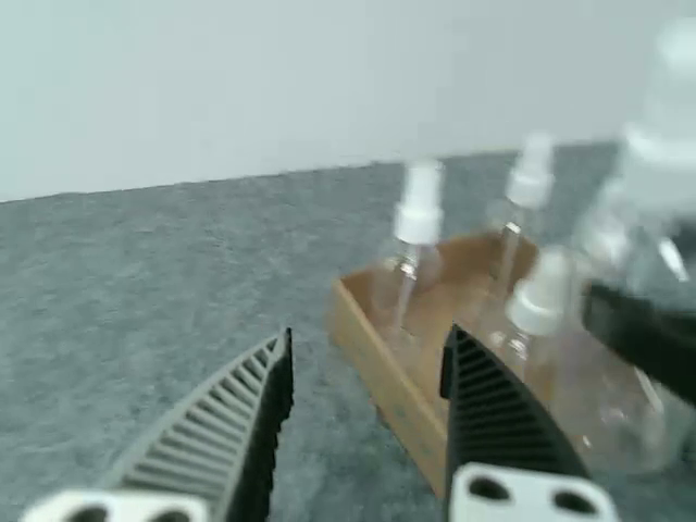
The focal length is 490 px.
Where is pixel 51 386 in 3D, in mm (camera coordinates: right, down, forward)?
(-158, 69, 272)

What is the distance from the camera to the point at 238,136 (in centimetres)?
50.0

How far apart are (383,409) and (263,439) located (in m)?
0.183

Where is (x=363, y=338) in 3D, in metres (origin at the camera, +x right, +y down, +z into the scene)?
(0.013, 0.044, 0.275)

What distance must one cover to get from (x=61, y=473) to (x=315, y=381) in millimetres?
135

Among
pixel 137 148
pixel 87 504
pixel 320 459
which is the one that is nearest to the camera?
pixel 87 504

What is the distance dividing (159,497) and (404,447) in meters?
0.209

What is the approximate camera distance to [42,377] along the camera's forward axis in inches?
10.82

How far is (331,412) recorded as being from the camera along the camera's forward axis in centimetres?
27.5

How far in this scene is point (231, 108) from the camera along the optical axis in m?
0.480

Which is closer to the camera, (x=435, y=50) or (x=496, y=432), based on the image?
(x=496, y=432)

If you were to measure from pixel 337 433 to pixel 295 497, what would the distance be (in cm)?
4.0

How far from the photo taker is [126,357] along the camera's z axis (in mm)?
290

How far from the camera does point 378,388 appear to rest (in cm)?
27.1

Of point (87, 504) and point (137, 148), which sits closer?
point (87, 504)

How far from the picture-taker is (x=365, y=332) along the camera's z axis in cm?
27.0

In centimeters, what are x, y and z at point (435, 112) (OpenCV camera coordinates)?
(10.4, -16.3, 54.6)

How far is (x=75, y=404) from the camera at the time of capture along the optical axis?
267mm

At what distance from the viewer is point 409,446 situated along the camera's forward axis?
0.841 ft

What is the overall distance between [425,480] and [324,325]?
0.362 feet

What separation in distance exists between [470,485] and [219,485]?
0.039m

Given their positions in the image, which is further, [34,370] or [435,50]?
[435,50]

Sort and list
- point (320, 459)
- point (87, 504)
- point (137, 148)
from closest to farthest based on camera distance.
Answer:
point (87, 504), point (320, 459), point (137, 148)
